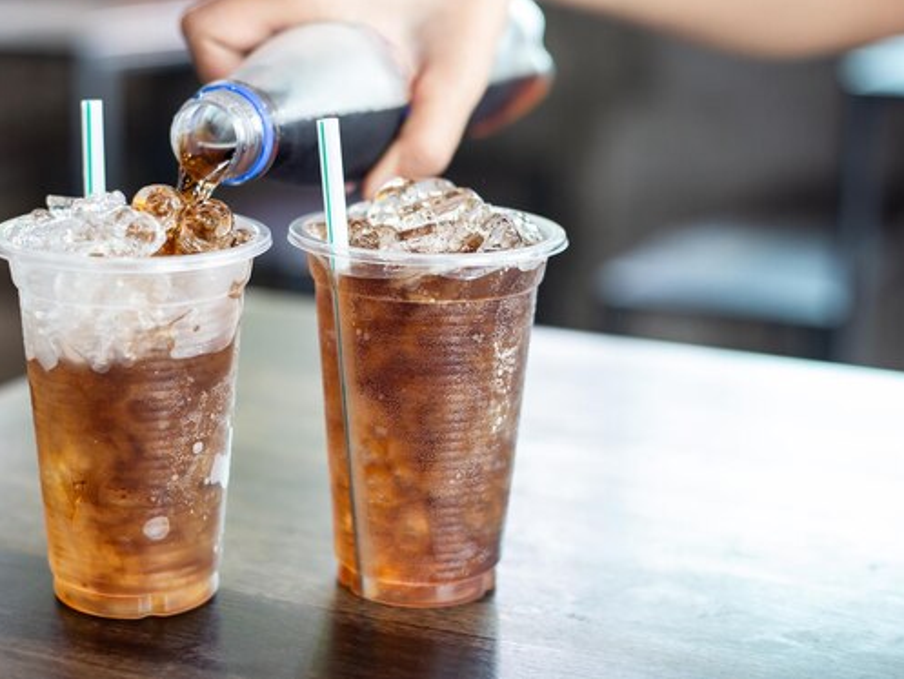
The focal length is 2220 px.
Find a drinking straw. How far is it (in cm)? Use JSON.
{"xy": [339, 243], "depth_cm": 80.7}
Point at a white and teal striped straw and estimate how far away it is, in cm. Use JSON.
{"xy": [333, 182], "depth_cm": 80.4}
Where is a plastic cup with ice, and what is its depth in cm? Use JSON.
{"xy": [130, 390], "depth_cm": 79.2}
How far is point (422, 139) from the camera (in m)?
0.957
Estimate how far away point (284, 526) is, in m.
0.906
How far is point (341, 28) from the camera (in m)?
0.960
